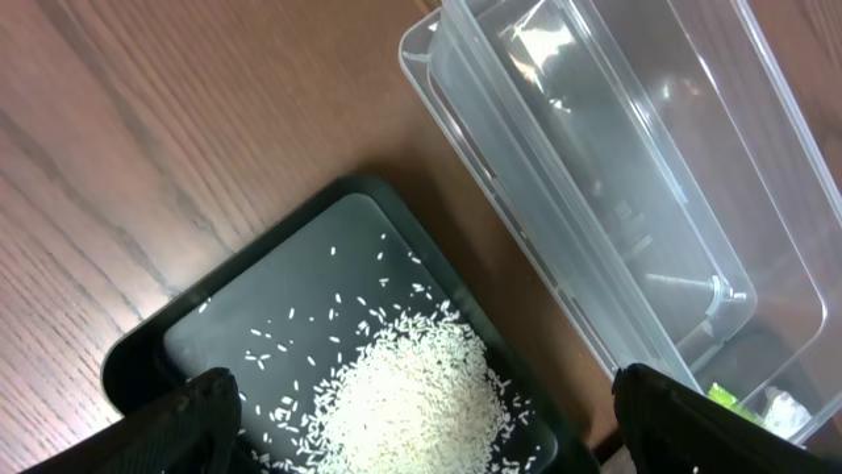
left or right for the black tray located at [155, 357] left
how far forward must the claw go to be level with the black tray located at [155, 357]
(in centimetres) approx. 13.4 cm
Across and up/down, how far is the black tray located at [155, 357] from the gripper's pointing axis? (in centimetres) 16.7 cm to the left, 11.1 cm down
